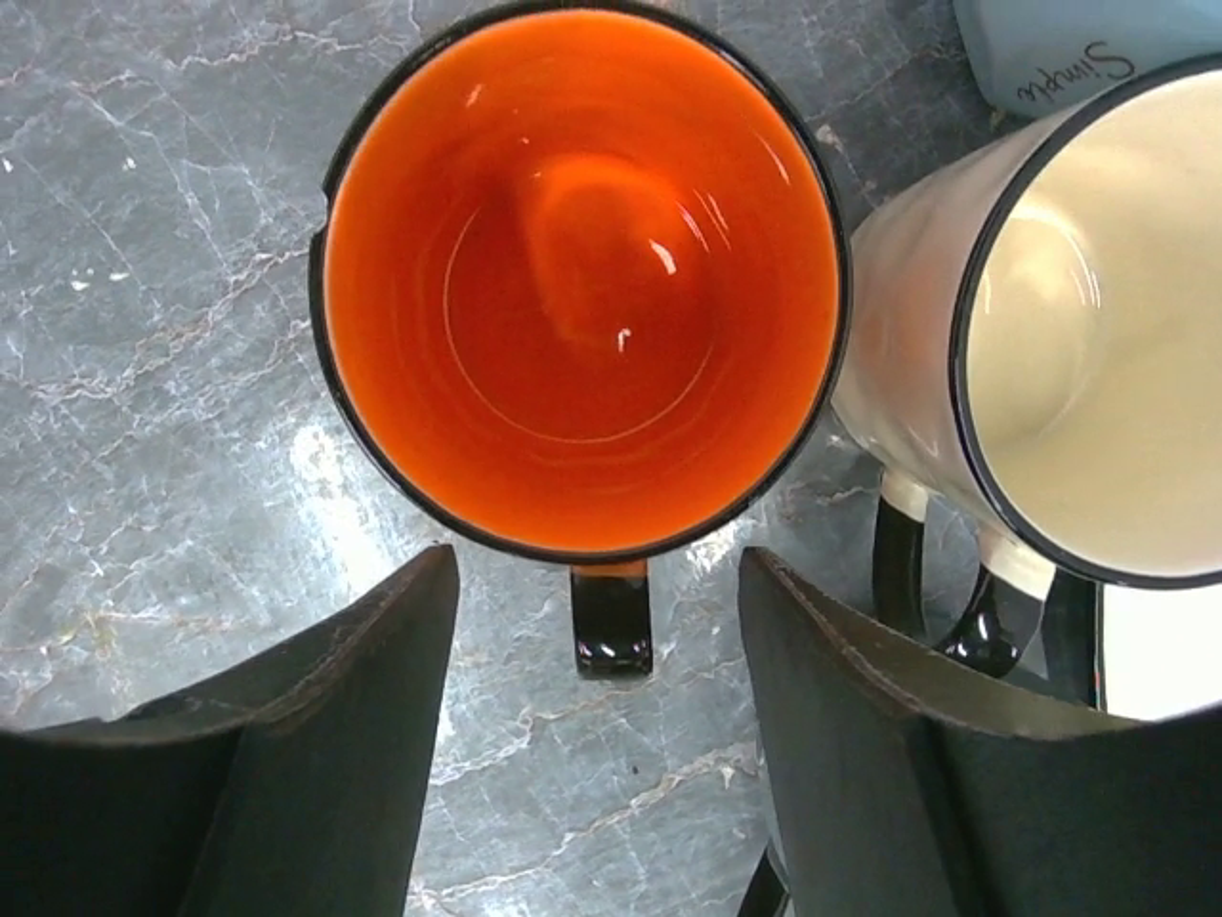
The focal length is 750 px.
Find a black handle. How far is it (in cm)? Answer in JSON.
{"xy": [613, 631], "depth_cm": 14.2}
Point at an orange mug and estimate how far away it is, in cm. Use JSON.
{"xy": [579, 258], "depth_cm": 19.2}
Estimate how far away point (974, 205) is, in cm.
12.4
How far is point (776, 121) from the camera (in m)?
0.114
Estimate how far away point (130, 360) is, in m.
0.200
